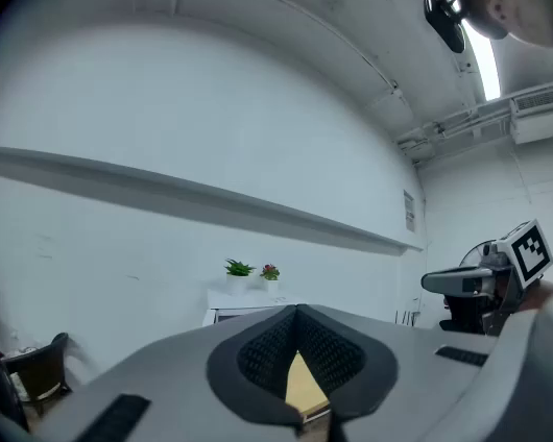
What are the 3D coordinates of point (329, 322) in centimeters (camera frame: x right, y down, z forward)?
(2.9, 5.8, 7.5)

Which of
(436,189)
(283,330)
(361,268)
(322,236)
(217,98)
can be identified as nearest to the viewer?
(283,330)

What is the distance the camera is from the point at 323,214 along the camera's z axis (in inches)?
39.83

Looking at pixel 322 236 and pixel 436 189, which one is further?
pixel 436 189

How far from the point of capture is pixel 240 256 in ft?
2.945

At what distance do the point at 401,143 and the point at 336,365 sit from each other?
3133 millimetres

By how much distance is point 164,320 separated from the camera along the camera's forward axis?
658 mm

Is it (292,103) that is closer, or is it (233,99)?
(233,99)

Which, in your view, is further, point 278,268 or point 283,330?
point 278,268

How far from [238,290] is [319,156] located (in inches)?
40.14

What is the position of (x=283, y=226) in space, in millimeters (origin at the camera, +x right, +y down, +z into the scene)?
(45, 38, 1048)

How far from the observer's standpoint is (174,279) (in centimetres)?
72.7

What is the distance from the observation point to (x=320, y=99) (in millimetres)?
1245

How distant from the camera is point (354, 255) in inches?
52.16

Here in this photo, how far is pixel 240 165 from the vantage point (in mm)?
812

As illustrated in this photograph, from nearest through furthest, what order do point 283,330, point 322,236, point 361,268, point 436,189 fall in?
1. point 283,330
2. point 322,236
3. point 361,268
4. point 436,189

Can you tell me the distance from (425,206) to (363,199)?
6.927 feet

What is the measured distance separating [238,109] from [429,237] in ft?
10.512

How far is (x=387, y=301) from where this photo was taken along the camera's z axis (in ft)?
4.967

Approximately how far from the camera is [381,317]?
56.01 inches

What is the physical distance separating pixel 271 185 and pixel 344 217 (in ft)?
1.989

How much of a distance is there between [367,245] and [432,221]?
73.22 inches

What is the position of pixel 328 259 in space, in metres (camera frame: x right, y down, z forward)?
(0.407, 0.303, 1.180)
